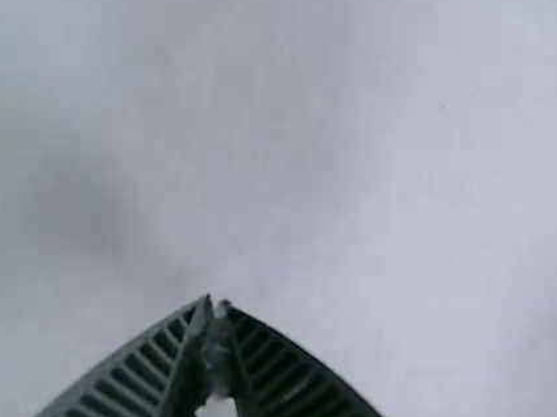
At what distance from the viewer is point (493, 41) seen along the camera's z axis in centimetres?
16.5

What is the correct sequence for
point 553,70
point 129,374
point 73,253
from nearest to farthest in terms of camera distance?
point 129,374 < point 73,253 < point 553,70

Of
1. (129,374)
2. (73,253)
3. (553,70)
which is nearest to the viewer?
(129,374)

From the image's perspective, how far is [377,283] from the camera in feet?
0.522

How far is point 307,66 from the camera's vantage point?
15.6cm

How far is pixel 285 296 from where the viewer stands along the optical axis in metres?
0.154

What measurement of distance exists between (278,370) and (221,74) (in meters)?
0.079

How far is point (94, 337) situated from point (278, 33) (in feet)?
0.296

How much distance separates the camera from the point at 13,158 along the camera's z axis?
0.467 ft

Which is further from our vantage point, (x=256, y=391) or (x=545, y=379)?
(x=545, y=379)

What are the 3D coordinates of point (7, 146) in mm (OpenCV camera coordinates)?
(-66, -15, 142)

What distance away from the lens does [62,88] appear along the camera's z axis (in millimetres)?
144

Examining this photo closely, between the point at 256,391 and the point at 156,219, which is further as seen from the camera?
the point at 156,219

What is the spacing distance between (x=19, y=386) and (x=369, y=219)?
98 millimetres

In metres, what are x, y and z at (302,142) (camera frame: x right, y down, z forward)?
(0.006, -0.017, 0.156)

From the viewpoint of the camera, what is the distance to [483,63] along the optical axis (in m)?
0.165

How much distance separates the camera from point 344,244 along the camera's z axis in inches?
6.20

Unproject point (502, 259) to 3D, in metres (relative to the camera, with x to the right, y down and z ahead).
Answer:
(0.061, 0.014, 0.166)

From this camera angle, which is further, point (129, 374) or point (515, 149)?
point (515, 149)

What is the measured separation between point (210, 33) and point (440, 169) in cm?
7.1

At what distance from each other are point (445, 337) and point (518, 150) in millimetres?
55

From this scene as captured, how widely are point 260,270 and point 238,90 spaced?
0.153 feet

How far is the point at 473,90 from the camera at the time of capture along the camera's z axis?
164 millimetres
